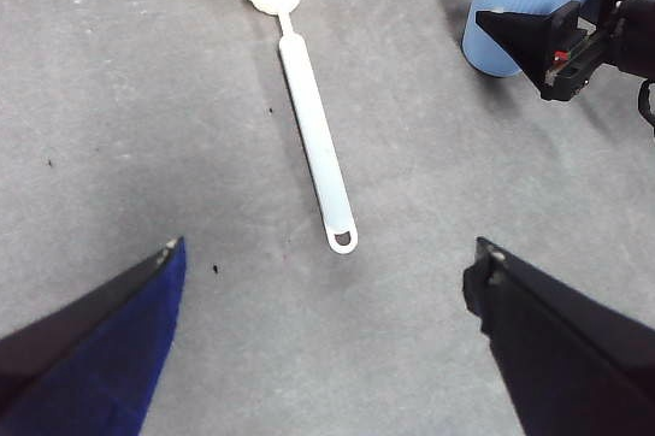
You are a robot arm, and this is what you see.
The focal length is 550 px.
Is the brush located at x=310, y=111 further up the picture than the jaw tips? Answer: Yep
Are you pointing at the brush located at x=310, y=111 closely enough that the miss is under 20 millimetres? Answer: Nope
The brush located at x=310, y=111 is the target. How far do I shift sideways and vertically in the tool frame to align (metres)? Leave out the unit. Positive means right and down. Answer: -0.014, 0.038
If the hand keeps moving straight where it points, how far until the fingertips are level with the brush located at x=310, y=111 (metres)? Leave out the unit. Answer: 0.251
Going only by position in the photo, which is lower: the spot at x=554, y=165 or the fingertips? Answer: The fingertips
